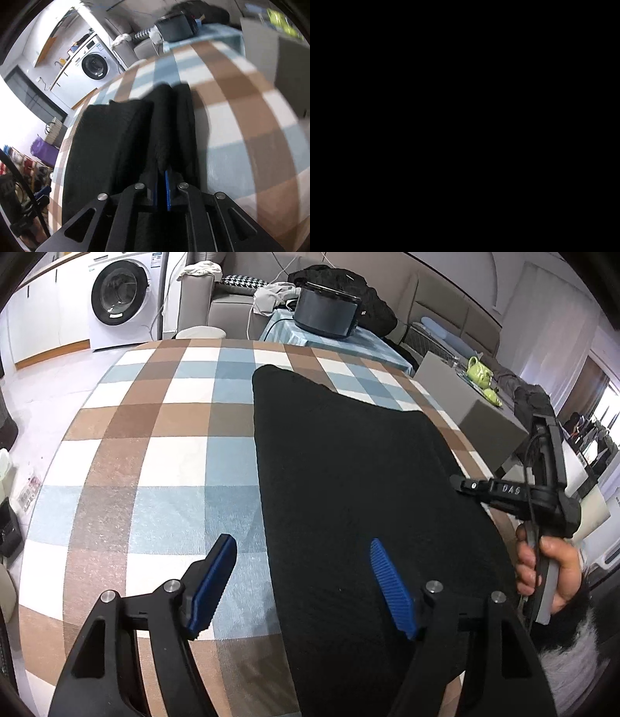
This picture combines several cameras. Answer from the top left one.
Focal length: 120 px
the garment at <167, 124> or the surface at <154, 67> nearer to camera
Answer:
the garment at <167, 124>
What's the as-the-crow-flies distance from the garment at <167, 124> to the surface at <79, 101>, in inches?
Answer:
~123.5 in
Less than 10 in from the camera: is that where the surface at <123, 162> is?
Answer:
yep
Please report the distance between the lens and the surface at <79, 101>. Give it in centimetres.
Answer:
~240.9 cm
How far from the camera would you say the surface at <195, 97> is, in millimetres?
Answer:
~183 mm
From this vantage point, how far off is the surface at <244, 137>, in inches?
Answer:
~4.6 in
